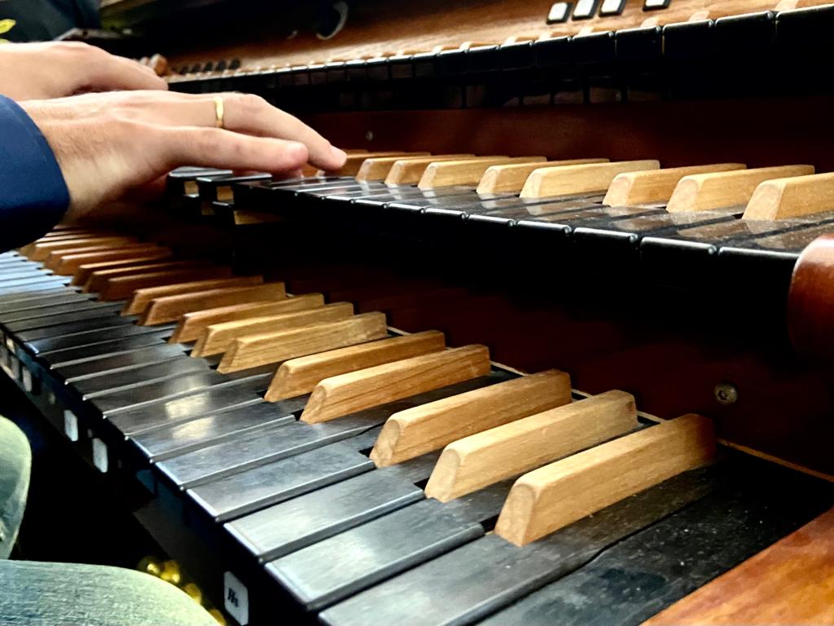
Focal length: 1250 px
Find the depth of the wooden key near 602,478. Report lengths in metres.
Approximately 0.383 metres.
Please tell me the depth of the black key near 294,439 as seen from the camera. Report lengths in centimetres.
Approximately 42.2 centimetres.
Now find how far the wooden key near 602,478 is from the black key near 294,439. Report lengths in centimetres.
Approximately 10.6 centimetres.
